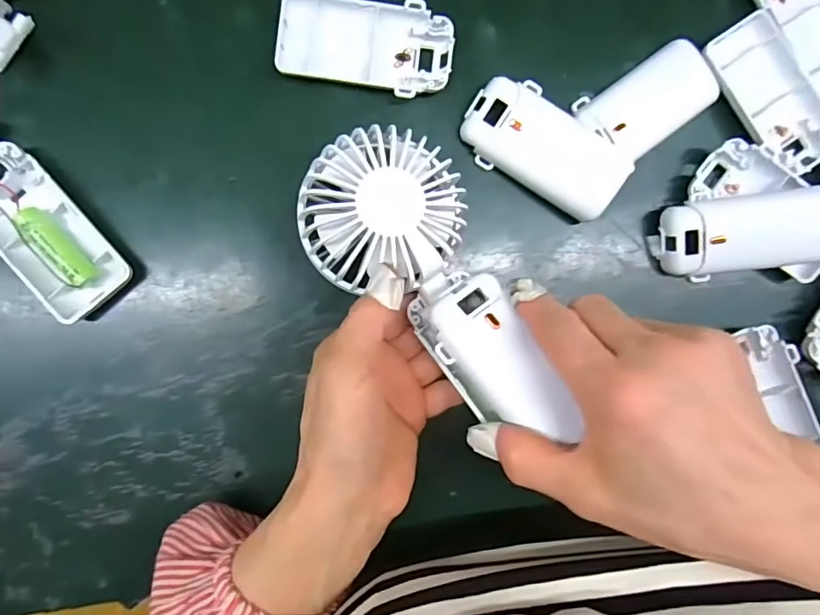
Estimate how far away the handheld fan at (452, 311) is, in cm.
25.5
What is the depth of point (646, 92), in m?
0.296
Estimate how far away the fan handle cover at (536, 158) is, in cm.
29.6
